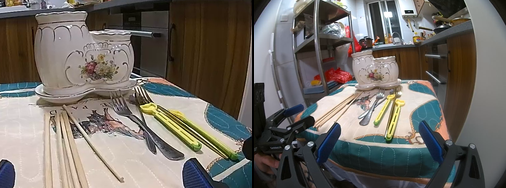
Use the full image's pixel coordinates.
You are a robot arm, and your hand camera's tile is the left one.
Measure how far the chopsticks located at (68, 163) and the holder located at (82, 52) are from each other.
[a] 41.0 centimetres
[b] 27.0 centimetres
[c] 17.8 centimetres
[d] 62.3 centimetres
c

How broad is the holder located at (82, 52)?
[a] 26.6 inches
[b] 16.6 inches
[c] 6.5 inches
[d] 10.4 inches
c

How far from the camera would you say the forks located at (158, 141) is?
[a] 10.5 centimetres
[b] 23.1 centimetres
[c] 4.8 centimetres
b

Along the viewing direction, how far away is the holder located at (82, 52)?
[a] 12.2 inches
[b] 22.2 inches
a

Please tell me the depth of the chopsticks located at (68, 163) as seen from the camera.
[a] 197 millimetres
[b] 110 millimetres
a

